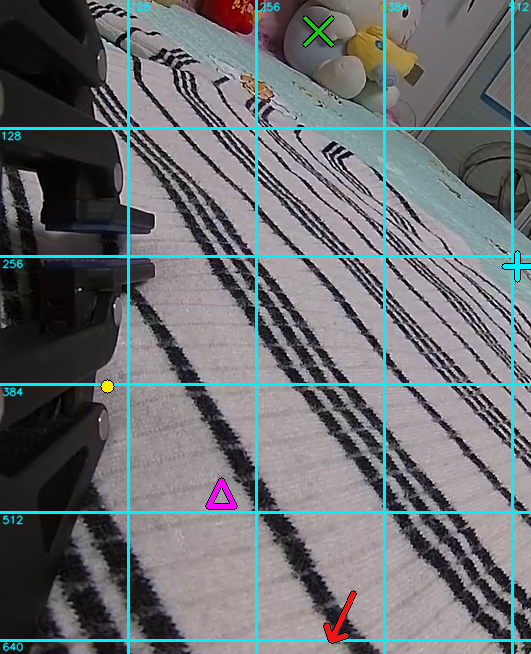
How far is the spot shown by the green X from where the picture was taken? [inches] 49 inches
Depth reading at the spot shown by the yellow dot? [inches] 4 inches
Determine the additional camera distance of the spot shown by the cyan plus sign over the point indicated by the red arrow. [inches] 26 inches
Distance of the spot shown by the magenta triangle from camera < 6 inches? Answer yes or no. Yes
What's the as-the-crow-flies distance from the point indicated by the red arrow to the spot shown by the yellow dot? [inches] 3 inches
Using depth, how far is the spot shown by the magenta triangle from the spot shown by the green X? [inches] 56 inches
